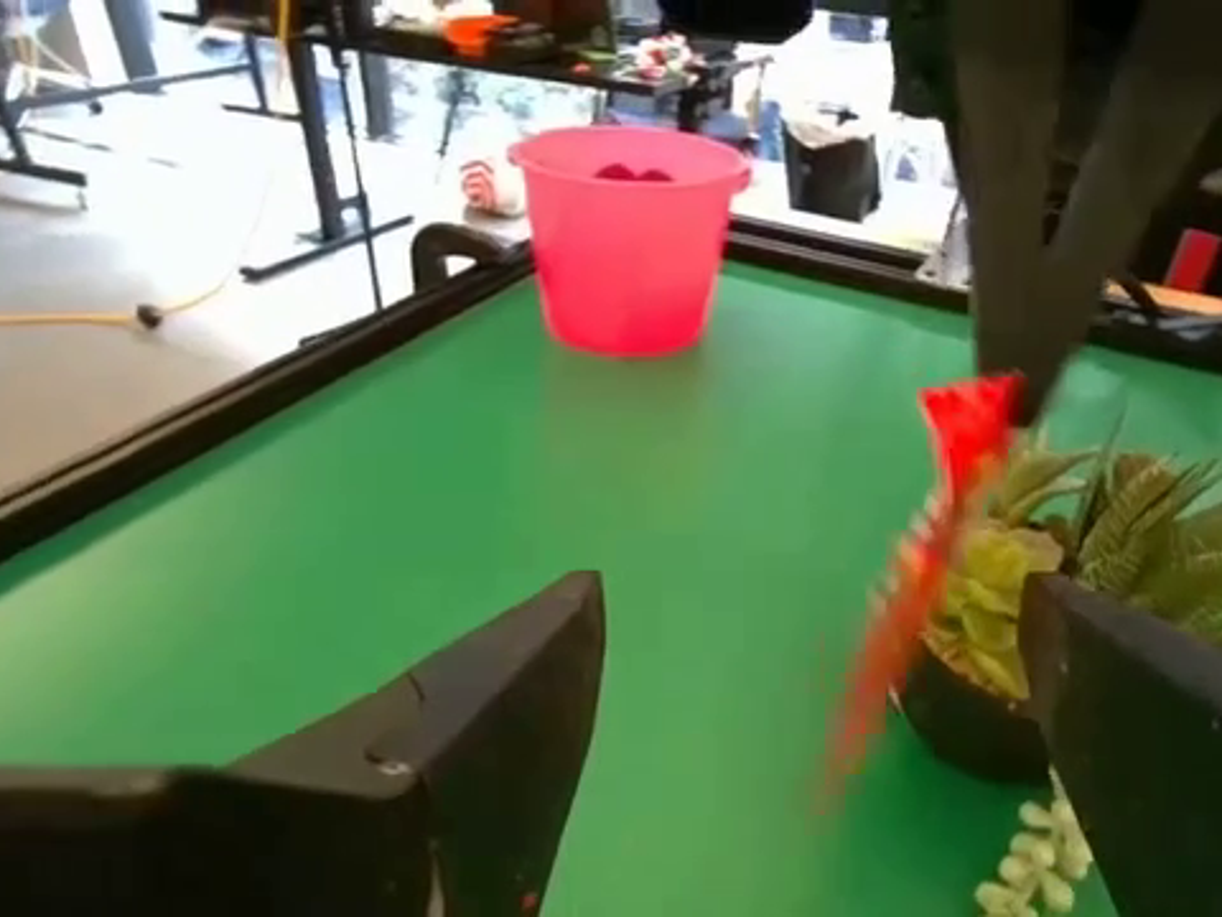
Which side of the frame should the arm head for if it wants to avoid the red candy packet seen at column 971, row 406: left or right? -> left
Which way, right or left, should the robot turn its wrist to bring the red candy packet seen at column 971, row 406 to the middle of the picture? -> right
